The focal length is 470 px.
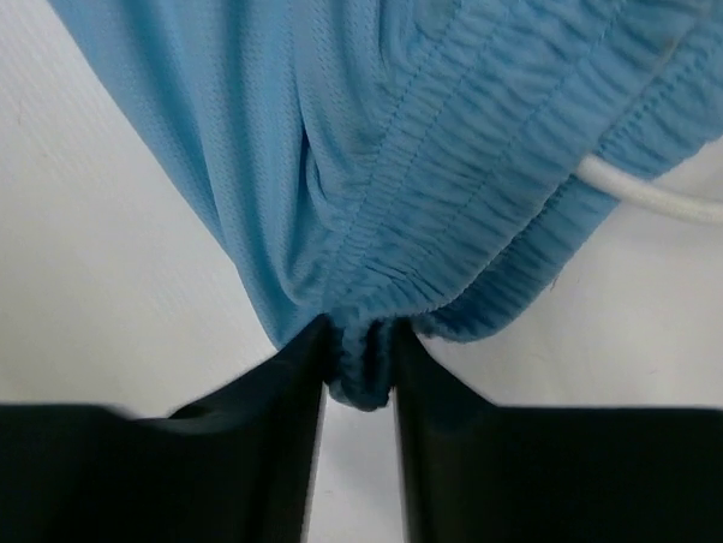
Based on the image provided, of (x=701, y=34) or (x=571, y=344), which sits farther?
(x=571, y=344)

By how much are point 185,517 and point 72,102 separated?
14.2 cm

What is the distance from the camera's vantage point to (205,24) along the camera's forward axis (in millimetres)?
119

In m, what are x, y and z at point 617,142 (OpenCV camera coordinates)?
(0.067, -0.034, 0.120)

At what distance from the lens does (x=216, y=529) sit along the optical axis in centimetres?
6.0

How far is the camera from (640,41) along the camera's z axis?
109mm

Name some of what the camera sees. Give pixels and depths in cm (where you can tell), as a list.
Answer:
- gathered waistband (488, 210): 12.8 cm
- white drawstring cord (656, 197)

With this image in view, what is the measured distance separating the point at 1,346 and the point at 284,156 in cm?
15.0

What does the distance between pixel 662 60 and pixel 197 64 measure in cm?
11.7

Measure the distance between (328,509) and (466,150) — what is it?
174 millimetres

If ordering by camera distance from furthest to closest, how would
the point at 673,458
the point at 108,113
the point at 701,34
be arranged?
the point at 108,113 → the point at 701,34 → the point at 673,458

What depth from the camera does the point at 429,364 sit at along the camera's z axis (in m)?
0.10

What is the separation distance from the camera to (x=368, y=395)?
0.443ft

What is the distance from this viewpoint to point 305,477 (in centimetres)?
10.9

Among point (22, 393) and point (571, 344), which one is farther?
point (22, 393)

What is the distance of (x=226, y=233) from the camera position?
143 millimetres

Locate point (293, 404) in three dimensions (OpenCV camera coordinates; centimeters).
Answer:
(-1.3, 2.6, 9.4)

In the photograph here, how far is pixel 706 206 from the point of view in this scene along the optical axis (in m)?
0.13
